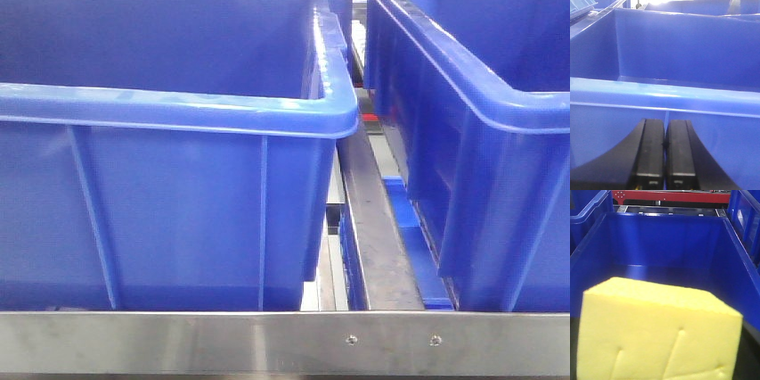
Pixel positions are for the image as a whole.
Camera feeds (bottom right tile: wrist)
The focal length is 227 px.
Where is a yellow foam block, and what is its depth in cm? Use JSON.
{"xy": [657, 332], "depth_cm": 7.6}
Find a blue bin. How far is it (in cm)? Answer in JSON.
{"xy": [662, 240], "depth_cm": 68.2}
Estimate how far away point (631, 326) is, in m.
0.075
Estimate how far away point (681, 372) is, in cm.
7.9
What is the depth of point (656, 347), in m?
0.077
